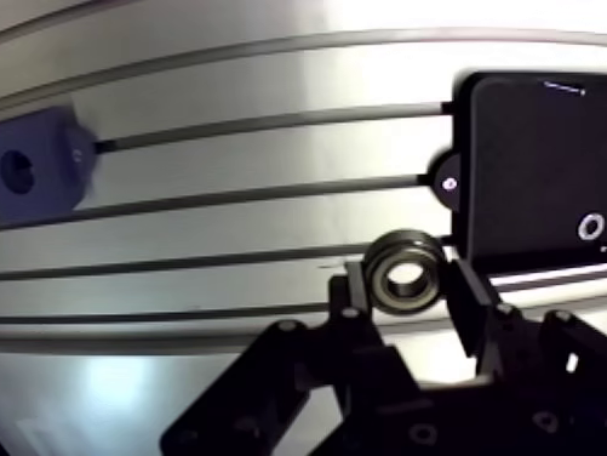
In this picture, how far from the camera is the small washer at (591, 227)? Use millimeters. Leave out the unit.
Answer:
319
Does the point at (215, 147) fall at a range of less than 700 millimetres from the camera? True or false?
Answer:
True
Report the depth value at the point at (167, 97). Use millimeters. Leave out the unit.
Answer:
292
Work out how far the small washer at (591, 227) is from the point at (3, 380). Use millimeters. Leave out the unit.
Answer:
592
